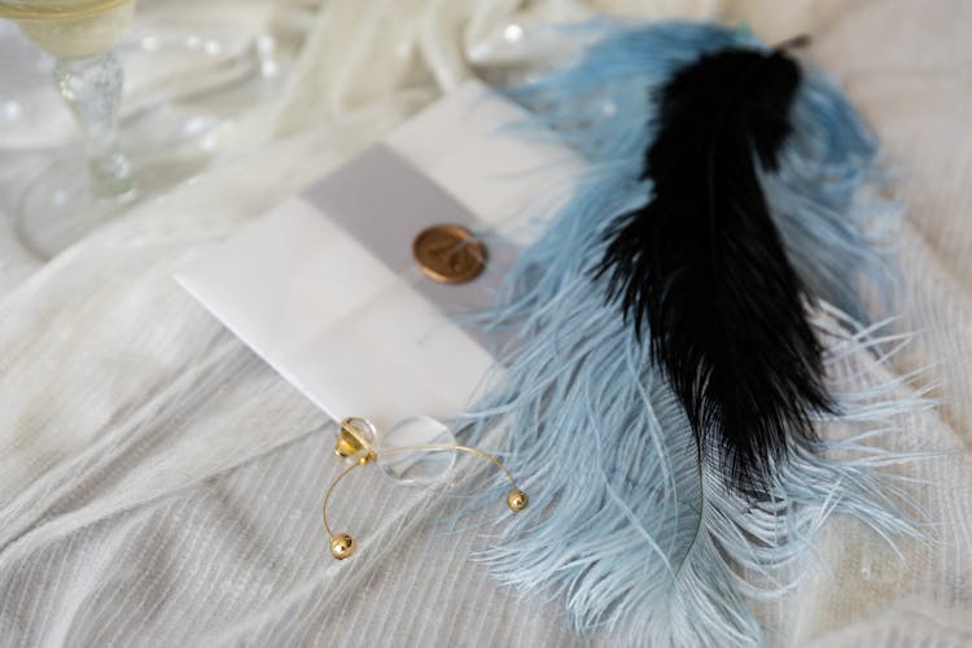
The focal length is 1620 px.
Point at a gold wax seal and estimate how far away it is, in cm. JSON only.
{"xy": [449, 254], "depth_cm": 59.1}
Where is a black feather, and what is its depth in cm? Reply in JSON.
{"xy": [723, 263], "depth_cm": 58.1}
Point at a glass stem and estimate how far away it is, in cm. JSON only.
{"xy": [97, 117], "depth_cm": 59.7}
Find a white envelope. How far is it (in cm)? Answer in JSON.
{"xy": [368, 272], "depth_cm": 57.9}
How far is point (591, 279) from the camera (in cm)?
58.1
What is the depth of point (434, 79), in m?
0.703
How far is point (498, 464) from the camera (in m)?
0.532
